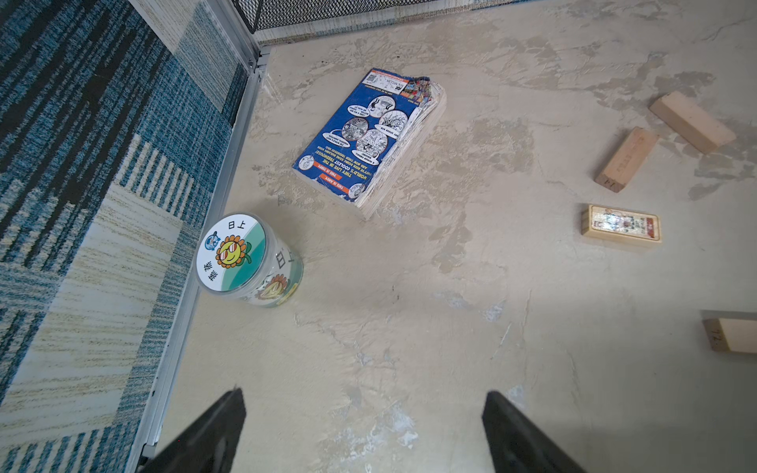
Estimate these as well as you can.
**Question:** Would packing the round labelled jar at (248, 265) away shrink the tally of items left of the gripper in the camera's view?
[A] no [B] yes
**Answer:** B

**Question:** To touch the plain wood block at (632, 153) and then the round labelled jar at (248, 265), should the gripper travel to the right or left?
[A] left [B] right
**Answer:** A

